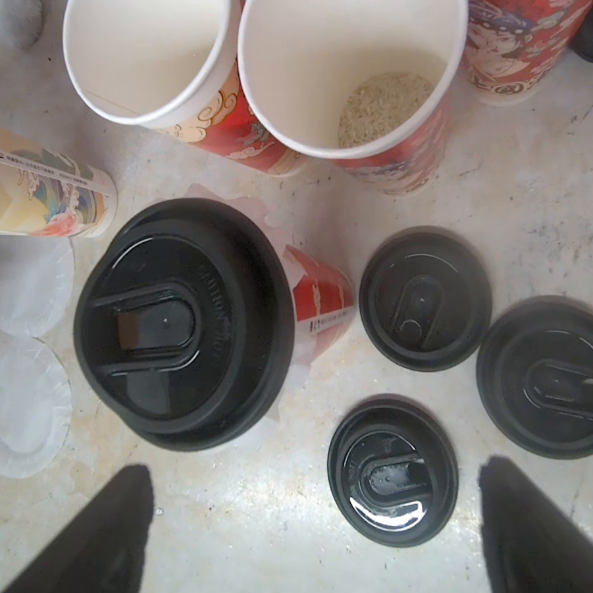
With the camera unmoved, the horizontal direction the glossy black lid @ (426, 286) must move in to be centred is left.
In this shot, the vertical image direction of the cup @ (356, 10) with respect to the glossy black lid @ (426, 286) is up.
